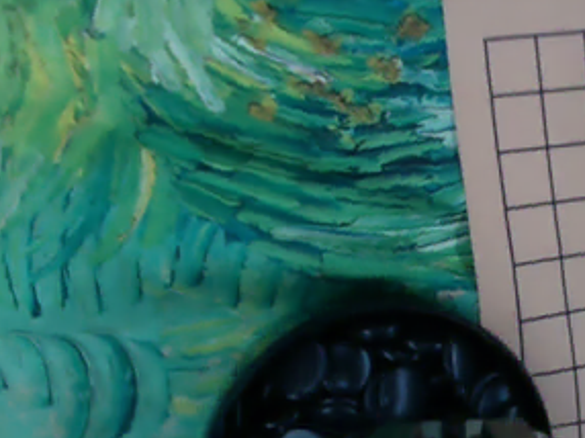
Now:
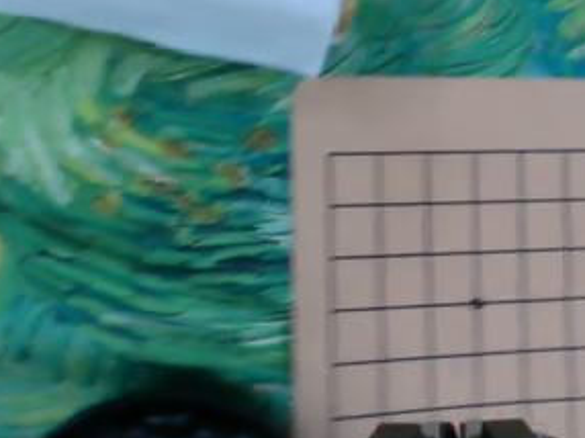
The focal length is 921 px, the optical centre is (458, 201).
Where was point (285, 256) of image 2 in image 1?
[452, 154]
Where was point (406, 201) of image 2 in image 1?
[568, 86]
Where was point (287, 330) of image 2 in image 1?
[463, 232]
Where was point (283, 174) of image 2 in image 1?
[439, 65]
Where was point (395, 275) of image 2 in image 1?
[565, 166]
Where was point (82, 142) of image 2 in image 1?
[227, 41]
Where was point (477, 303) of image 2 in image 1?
out of view
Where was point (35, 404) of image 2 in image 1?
[212, 330]
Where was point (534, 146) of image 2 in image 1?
out of view
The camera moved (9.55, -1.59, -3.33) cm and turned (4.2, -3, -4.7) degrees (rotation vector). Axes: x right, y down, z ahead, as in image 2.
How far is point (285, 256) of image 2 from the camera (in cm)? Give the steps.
In image 1: (452, 154)
Lens distortion: small
Without the rotation = (452, 154) rotated by (-4.2, 3, 4.7) degrees = (501, 223)
Parallax in x = 501 − 285 = 216 px
Pixels from centre = 501 − 458 = 43 px
Depth = (focal length × move right − pixels from centre × move ahead) ÷ parallax = (921 × 9.55 − 43 × (-3.33)) ÷ 216 = (8795.55 − (-143.19)) ÷ 216 = 8938.74 ÷ 216 = 41.4 cm
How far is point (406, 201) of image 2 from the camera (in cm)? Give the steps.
In image 1: (568, 86)
Lens distortion: small
Without the rotation = (568, 86) rotated by (-4.2, 3, 4.7) degrees = (623, 165)
Parallax in x = 623 − 406 = 217 px
Pixels from centre = 623 − 458 = 165 px
Depth = (focal length × move right − pixels from centre × move ahead) ÷ parallax = (921 × 9.55 − 165 × (-3.33)) ÷ 217 = (8795.55 − (-549.45)) ÷ 217 = 9345 ÷ 217 = 43.1 cm
